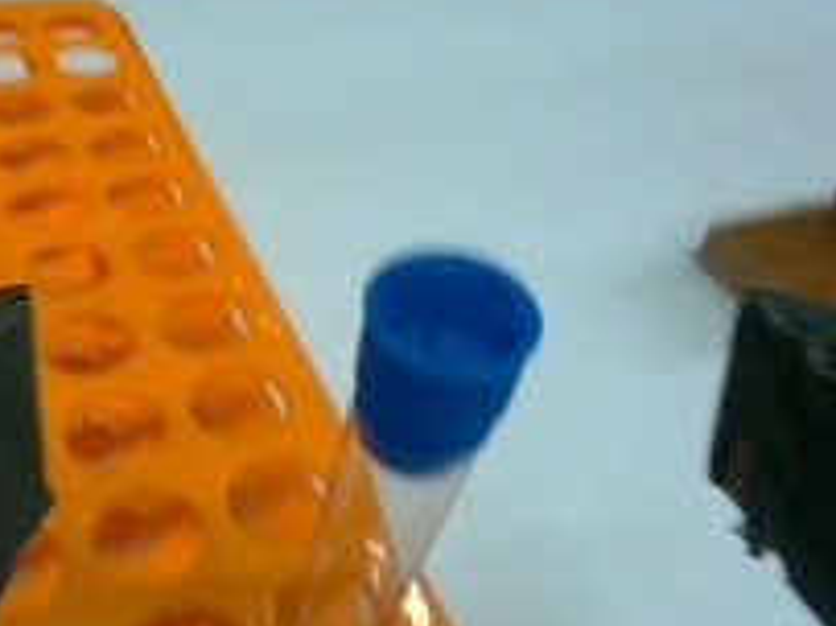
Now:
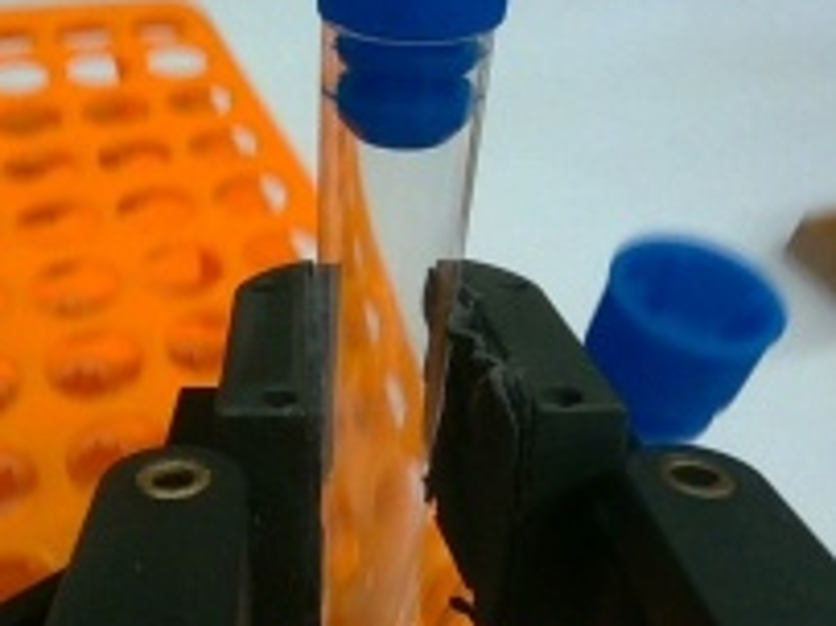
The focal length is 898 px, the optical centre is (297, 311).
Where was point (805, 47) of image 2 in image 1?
[730, 58]
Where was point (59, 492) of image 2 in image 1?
out of view
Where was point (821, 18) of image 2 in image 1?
[748, 30]
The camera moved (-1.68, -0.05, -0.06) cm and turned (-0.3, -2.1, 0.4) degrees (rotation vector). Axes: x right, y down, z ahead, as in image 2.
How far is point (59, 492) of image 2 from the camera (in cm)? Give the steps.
In image 1: out of view, so can't triangulate
Depth by eye ≈ 14.7 cm
